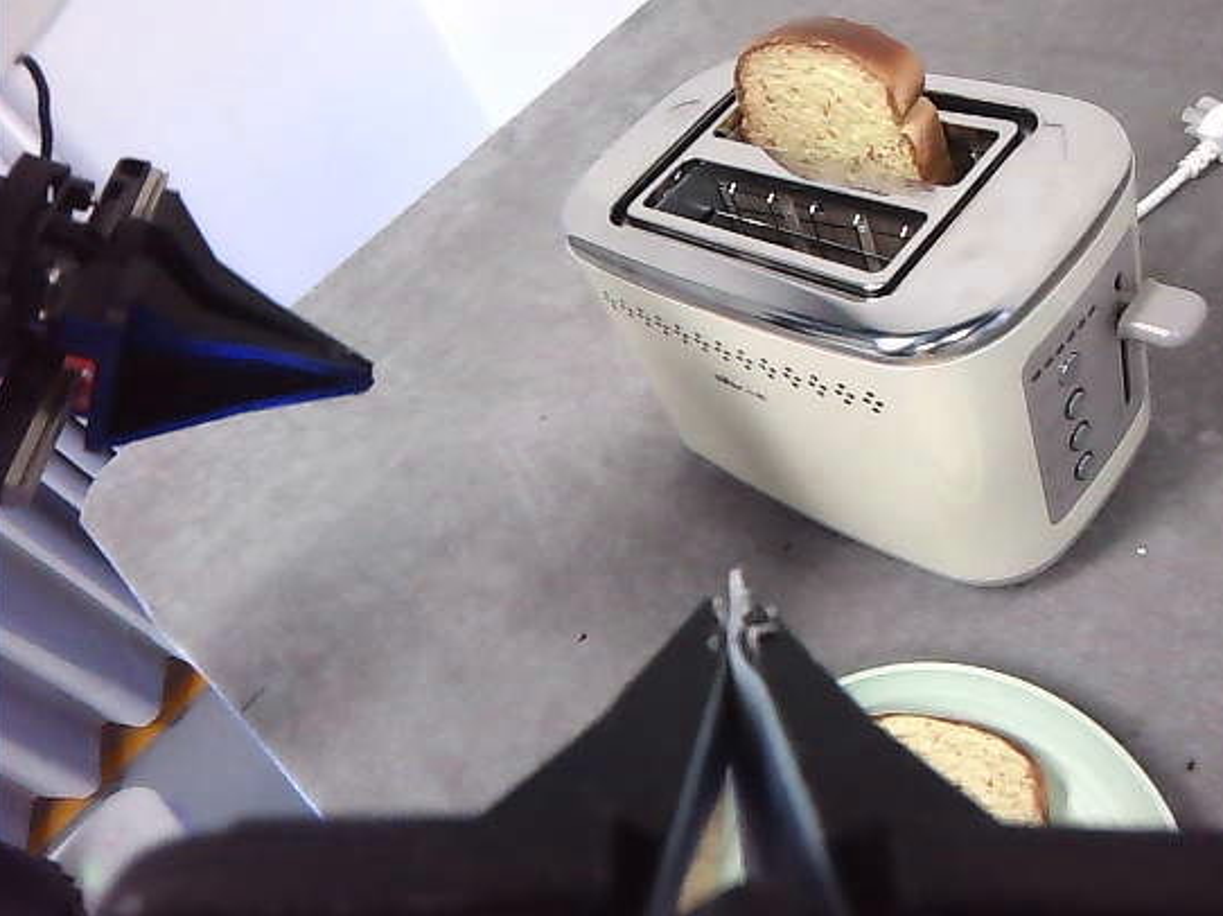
which farther the toaster or the bread located at <829, 91>:
bread
the bread located at <829, 91> grasp width (inches):
2.6
